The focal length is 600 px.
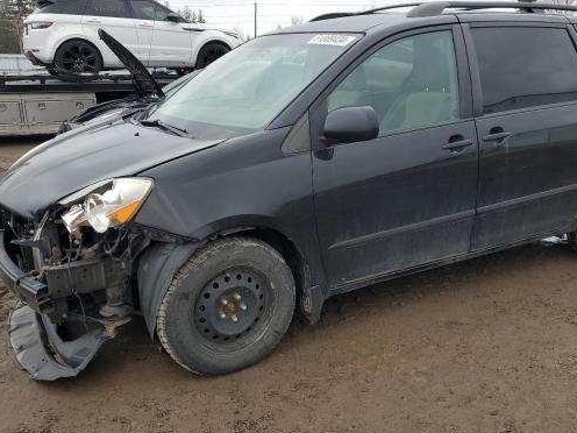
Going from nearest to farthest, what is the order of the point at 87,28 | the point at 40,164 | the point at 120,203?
1. the point at 120,203
2. the point at 40,164
3. the point at 87,28

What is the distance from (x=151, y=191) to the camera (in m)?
2.94

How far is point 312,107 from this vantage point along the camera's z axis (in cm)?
331

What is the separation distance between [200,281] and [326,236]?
2.48 ft

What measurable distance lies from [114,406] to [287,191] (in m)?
1.39

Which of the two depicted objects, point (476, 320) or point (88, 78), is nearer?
point (476, 320)

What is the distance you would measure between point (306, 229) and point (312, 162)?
37cm

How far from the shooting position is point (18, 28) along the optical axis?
50824 millimetres

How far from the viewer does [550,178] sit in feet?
13.8

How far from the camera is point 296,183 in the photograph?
10.5 ft

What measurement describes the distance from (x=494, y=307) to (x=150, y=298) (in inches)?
92.0

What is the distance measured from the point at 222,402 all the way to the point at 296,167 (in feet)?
4.18

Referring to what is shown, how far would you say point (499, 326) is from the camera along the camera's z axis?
3.73 metres

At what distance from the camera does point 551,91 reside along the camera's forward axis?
4.20 metres

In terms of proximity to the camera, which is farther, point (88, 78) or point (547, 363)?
point (88, 78)

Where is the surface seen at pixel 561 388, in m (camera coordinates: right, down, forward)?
(1.41, 0.89, 3.01)

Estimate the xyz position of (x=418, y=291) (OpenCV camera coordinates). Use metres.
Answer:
(0.94, 0.54, 4.29)

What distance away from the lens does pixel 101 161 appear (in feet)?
10.7

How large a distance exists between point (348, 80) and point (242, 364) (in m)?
1.70

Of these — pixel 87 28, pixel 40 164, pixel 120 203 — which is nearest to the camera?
pixel 120 203

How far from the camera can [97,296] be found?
309cm

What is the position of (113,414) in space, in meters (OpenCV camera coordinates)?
(-0.85, 0.96, 2.92)
